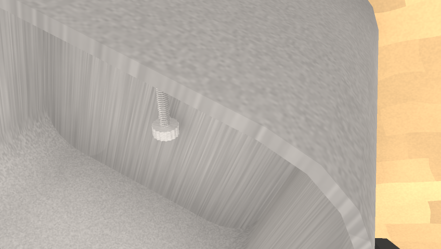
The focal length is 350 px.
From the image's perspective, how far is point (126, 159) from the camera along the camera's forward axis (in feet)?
0.616

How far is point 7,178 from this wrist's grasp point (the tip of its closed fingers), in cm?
11.4

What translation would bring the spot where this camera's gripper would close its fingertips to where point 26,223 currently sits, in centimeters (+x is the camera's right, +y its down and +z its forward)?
(-7.8, 0.9, 5.7)

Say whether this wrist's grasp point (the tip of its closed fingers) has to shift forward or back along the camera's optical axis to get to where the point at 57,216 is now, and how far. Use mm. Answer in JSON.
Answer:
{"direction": "forward", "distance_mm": 64}

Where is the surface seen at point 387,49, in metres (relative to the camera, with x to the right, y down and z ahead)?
(0.054, -0.025, 0.114)

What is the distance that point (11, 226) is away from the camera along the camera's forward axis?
0.158 m

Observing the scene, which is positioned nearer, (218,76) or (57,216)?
(218,76)

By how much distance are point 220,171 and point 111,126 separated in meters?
0.060

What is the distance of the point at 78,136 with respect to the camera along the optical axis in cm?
19.2

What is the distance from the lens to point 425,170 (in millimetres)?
133

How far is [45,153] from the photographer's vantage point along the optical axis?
7.36 inches

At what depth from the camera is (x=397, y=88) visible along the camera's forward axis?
120mm

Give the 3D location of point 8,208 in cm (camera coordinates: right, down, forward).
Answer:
(-9.8, 3.9, 16.2)

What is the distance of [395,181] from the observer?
0.140 m

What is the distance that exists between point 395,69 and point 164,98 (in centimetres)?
8.7

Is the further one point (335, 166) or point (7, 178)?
point (7, 178)

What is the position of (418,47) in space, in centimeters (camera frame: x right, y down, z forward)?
(6.2, -2.4, 11.1)

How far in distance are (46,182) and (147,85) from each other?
0.251 ft

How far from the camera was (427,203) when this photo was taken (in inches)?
5.52

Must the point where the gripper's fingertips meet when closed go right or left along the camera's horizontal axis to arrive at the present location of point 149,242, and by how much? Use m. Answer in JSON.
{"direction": "left", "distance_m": 0.024}

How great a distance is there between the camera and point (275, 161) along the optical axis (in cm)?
15.2

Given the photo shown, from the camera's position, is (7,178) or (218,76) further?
(7,178)

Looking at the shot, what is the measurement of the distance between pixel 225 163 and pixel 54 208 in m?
0.086

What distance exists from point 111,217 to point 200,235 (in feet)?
0.150

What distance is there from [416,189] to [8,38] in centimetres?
17.3
